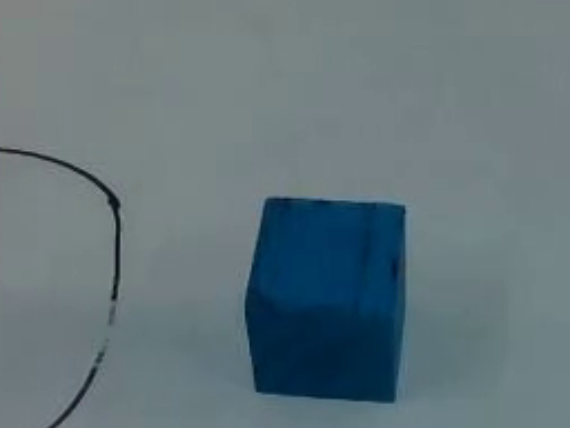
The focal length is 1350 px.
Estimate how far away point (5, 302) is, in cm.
50.1
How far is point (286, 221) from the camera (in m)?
0.45
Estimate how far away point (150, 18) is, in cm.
61.0
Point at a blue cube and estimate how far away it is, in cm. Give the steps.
Location: (326, 275)
Edges: (320, 398), (330, 202)
Size in the image = √((330 - 320)² + (398 - 202)²) = 196 px
Actual size ≈ 6.7 cm
Depth = focal length × actual size / size in the image = 1350 × 6.7 / 196 = 46.1 cm
